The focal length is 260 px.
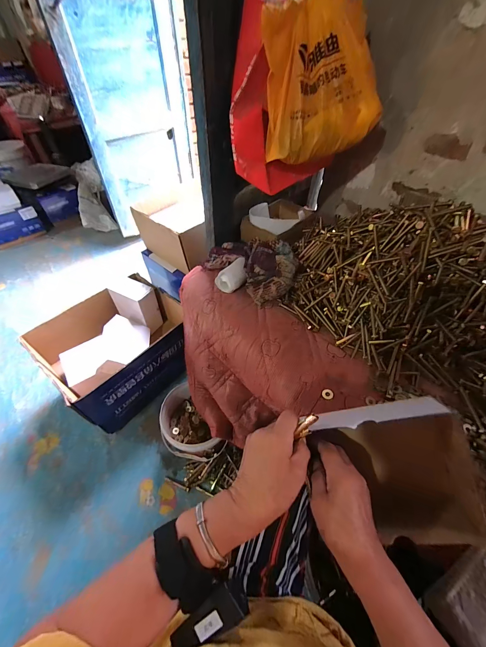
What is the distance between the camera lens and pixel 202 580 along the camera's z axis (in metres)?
0.25

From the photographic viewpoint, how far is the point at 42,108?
161.3cm

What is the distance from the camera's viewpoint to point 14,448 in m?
0.89

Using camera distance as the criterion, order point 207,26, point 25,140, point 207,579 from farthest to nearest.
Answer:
1. point 25,140
2. point 207,26
3. point 207,579

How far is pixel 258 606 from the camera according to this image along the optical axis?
1.078 feet

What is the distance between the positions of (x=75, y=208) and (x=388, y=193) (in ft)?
6.37

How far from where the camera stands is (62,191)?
179.4 cm

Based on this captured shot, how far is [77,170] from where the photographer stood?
1852 mm

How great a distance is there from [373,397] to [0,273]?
6.367 ft

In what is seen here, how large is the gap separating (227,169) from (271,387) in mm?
496

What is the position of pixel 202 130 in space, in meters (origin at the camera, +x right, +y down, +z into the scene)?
(-0.083, -0.398, 0.540)

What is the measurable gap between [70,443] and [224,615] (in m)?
0.88

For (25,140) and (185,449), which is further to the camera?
(25,140)

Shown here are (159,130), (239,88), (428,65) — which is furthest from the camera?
(159,130)

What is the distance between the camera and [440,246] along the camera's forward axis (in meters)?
0.49

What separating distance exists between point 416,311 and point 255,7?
2.049ft

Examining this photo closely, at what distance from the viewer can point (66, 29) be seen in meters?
0.98

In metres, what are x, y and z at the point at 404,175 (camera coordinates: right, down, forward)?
(0.431, -0.394, 0.698)

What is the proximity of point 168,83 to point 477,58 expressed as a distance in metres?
1.33

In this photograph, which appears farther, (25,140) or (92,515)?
(25,140)

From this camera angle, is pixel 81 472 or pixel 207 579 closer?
pixel 207 579

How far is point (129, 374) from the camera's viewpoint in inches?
29.06

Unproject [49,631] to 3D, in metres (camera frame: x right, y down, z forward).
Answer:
(-0.158, 0.253, 0.215)
